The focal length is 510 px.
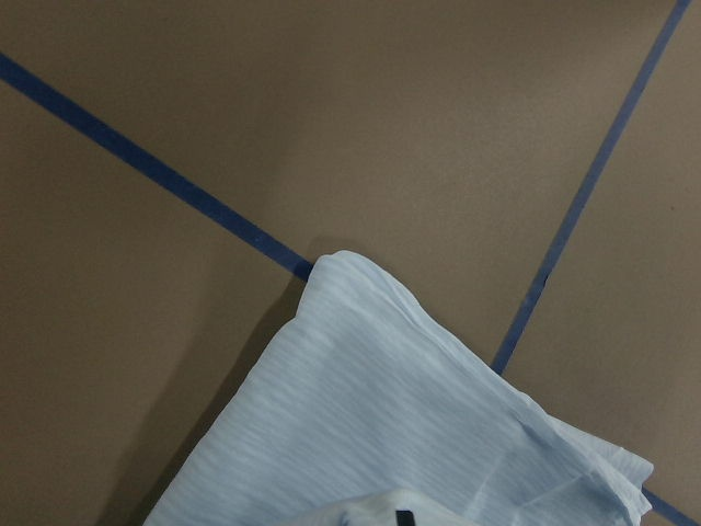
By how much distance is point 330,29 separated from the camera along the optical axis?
0.28 meters

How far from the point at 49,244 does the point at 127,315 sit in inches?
1.84

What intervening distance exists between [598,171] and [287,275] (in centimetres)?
22.3

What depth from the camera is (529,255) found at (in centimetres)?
32.1

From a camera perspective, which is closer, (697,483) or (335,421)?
(335,421)

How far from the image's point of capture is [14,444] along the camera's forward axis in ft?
0.75

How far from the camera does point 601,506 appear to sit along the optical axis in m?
0.32

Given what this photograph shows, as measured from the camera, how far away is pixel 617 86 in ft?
1.14

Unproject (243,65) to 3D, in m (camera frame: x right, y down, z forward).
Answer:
(-0.055, -0.103, 0.262)

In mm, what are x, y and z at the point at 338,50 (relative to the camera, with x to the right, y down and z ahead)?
(-7, -119, 281)

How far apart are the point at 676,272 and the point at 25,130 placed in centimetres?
41.0

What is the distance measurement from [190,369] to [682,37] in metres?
0.41

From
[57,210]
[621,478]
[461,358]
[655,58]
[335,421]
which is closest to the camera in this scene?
[57,210]

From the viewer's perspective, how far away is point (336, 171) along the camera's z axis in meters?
0.28

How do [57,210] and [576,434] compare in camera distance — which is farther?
[576,434]

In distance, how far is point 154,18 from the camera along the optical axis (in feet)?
0.82

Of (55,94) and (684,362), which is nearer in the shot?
(55,94)

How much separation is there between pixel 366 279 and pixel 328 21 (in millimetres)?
143

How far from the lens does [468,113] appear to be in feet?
1.01

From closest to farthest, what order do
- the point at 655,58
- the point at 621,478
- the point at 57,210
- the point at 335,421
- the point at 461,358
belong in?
the point at 57,210, the point at 335,421, the point at 461,358, the point at 621,478, the point at 655,58

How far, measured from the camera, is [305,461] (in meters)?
0.26

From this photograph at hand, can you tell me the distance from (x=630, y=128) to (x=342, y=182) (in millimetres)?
217

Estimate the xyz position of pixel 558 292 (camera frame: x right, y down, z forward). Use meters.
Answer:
(0.133, 0.017, 0.328)
